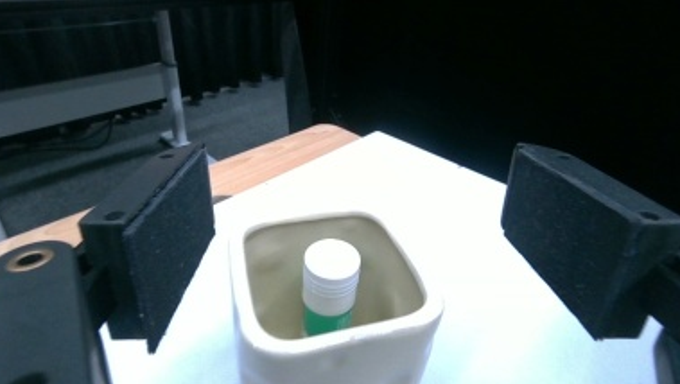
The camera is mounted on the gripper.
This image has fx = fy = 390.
**Question:** How far is the spot at (119, 36) to the small green tube at (331, 289)?
**Answer:** 6.9 feet

**Question:** How far is the spot at (399, 72) to the spot at (386, 230)?
**Answer:** 3.5 feet

**Question:** How far is the spot at (137, 33) to the spot at (234, 8)?
**Answer:** 2.0 feet

**Question:** How far is the spot at (72, 316) to the spot at (278, 79)?
**Answer:** 9.3 feet

